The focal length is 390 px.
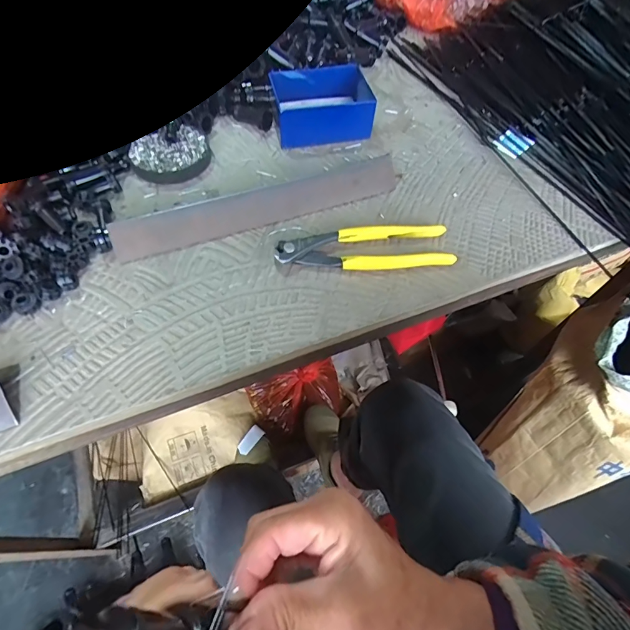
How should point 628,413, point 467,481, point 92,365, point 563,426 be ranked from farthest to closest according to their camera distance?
point 563,426 > point 628,413 > point 467,481 > point 92,365

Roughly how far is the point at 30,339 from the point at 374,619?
1.033 ft

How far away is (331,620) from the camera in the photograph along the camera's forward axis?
0.176 meters

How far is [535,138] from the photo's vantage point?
0.479 metres

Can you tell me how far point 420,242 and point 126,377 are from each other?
0.288 metres

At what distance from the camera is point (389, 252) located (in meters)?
0.374

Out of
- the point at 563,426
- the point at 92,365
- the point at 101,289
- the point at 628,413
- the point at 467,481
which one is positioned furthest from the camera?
the point at 563,426

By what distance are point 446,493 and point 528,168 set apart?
37.6cm

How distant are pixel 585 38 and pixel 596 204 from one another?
25.7cm

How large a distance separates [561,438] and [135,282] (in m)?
0.637

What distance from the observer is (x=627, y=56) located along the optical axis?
0.486 m

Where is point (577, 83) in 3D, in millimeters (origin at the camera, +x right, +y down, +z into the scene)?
(326, -288, 489)

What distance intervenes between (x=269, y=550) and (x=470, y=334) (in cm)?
90.7

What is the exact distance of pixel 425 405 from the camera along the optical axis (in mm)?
473

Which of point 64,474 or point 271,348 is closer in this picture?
point 271,348

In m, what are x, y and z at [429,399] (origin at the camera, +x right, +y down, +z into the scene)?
(0.141, 0.104, 0.484)

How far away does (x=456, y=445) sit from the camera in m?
0.454

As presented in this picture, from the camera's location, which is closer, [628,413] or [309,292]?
[309,292]

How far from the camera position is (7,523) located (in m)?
0.965

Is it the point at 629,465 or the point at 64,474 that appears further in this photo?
the point at 64,474

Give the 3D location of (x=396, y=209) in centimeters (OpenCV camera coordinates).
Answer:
(8.5, -11.0, 41.2)

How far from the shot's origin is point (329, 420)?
89.5 centimetres

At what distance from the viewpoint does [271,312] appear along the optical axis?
0.336m
